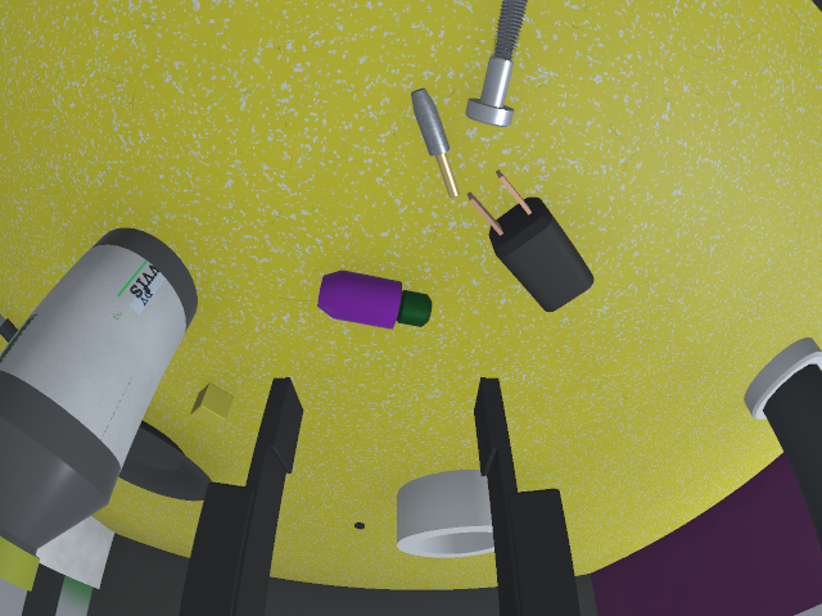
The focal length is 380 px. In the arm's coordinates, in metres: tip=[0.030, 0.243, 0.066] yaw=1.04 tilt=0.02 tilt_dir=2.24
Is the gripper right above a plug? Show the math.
Plug: at (371, 300)
Where the gripper would land: (389, 324)
Offset right in the image: about -0.007 m
Offset up in the image: about 0.011 m
Image right, in the arm's axes = (cos(yaw), sin(yaw)) = (cos(1.04), sin(1.04)) = (0.506, 0.862)
Image up, in the arm's axes = (-sin(yaw), cos(yaw)) = (-0.862, 0.506)
Move = offset right * image right + offset up * image up = -0.007 * (0.506, 0.862) + 0.011 * (-0.862, 0.506) = (-0.013, 0.000) m
Target = tip + move = (0.030, 0.243) + (-0.013, 0.000) = (0.017, 0.243) m
Distance to move = sqrt((-0.013)^2 + 0.000^2) = 0.013 m
Lined up (within 0.02 m)? 0.013 < 0.02, so yes
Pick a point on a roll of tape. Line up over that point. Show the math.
Roll of tape: at (445, 513)
Where the gripper would land: (389, 324)
Offset right in the image: about 0.030 m
Offset up in the image: about -0.178 m
Image right, in the arm's axes = (cos(yaw), sin(yaw)) = (cos(1.04), sin(1.04)) = (0.506, 0.862)
Image up, in the arm's axes = (-sin(yaw), cos(yaw)) = (-0.862, 0.506)
Move = offset right * image right + offset up * image up = 0.030 * (0.506, 0.862) + (-0.178) * (-0.862, 0.506) = (0.169, -0.064) m
Target = tip + move = (0.030, 0.243) + (0.169, -0.064) = (0.199, 0.179) m
Distance to move = sqrt(0.169^2 + (-0.064)^2) = 0.181 m
Lined up before the move (within 0.02 m)? 0.181 >= 0.02, so no
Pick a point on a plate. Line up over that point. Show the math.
Plate: at (162, 466)
Where the gripper would land: (389, 324)
Offset right in the image: about -0.236 m
Offset up in the image: about -0.201 m
Image right, in the arm's axes = (cos(yaw), sin(yaw)) = (cos(1.04), sin(1.04)) = (0.506, 0.862)
Image up, in the arm's axes = (-sin(yaw), cos(yaw)) = (-0.862, 0.506)
Move = offset right * image right + offset up * image up = -0.236 * (0.506, 0.862) + (-0.201) * (-0.862, 0.506) = (0.054, -0.305) m
Target = tip + move = (0.030, 0.243) + (0.054, -0.305) = (0.084, -0.062) m
Distance to move = sqrt(0.054^2 + (-0.305)^2) = 0.310 m
Lined up before the move (within 0.02 m)? 0.310 >= 0.02, so no
